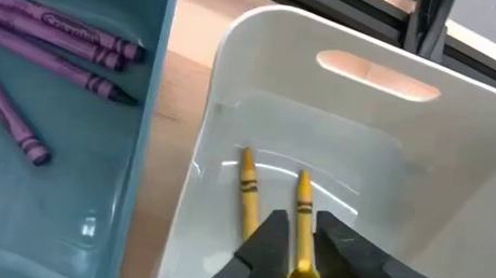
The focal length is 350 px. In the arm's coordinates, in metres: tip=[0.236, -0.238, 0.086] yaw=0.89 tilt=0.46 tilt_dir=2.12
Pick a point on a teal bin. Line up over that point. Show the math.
Teal bin: pixel (31, 221)
Going straight down, the gripper lands at: (269, 216)
Gap right in the image ≈ -0.118 m
Gap up in the image ≈ -0.002 m
Image right, in the arm's axes = (cos(yaw), sin(yaw)) = (cos(0.89), sin(0.89)) = (0.629, 0.777)
Image up, in the arm's axes = (-sin(yaw), cos(yaw)) = (-0.777, 0.629)
Move = gap right * image right + gap up * image up = -0.118 * (0.629, 0.777) + (-0.002) * (-0.777, 0.629) = (-0.073, -0.093) m
New position = tip + move = (0.236, -0.238) + (-0.073, -0.093) = (0.163, -0.331) m
Distance to move = sqrt((-0.073)^2 + (-0.093)^2) = 0.118 m
Already lined up (within 0.02 m)? 0.118 >= 0.02, so no
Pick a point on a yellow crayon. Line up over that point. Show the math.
Yellow crayon: pixel (249, 178)
Going straight down, the gripper lands at: (269, 216)
Gap right in the image ≈ -0.011 m
Gap up in the image ≈ 0.020 m
Image right, in the arm's axes = (cos(yaw), sin(yaw)) = (cos(0.89), sin(0.89)) = (0.629, 0.777)
Image up, in the arm's axes = (-sin(yaw), cos(yaw)) = (-0.777, 0.629)
Move = gap right * image right + gap up * image up = -0.011 * (0.629, 0.777) + 0.020 * (-0.777, 0.629) = (-0.022, 0.004) m
New position = tip + move = (0.236, -0.238) + (-0.022, 0.004) = (0.214, -0.234) m
Distance to move = sqrt((-0.022)^2 + 0.004^2) = 0.022 m
Already lined up (within 0.02 m)? 0.022 >= 0.02, so no
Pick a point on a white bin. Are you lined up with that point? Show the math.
White bin: pixel (422, 163)
Going straight down, the gripper lands at: (269, 216)
Gap right in the image ≈ 0.086 m
Gap up in the image ≈ 0.029 m
Image right, in the arm's axes = (cos(yaw), sin(yaw)) = (cos(0.89), sin(0.89)) = (0.629, 0.777)
Image up, in the arm's axes = (-sin(yaw), cos(yaw)) = (-0.777, 0.629)
Move = gap right * image right + gap up * image up = 0.086 * (0.629, 0.777) + 0.029 * (-0.777, 0.629) = (0.032, 0.085) m
New position = tip + move = (0.236, -0.238) + (0.032, 0.085) = (0.268, -0.153) m
Distance to move = sqrt(0.032^2 + 0.085^2) = 0.091 m
Lined up (within 0.02 m)? 0.091 >= 0.02, so no
